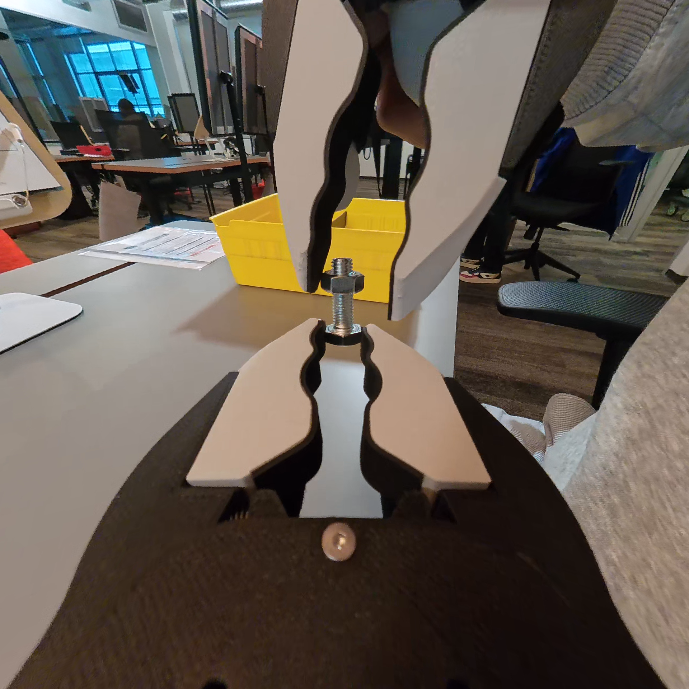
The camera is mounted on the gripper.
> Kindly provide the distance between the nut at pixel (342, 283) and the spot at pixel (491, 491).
8.8cm
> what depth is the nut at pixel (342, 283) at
12.1cm
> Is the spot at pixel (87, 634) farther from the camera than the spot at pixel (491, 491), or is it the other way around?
The spot at pixel (491, 491)
